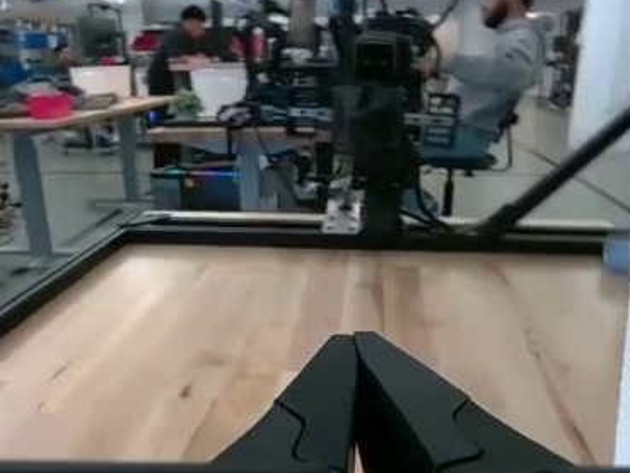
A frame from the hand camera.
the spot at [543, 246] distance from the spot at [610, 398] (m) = 0.37
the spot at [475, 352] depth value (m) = 0.50
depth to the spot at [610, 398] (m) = 0.43
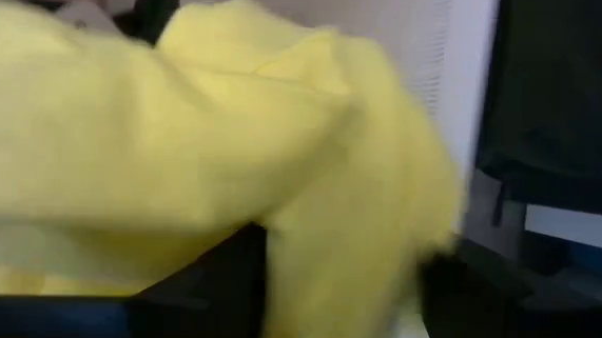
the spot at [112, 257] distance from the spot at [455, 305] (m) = 0.08
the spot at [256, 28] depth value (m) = 0.10
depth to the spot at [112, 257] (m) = 0.08
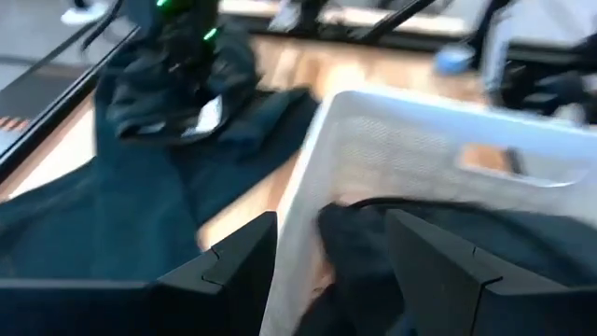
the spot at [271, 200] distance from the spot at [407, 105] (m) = 0.24
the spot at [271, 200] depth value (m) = 0.43
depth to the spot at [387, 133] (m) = 0.26
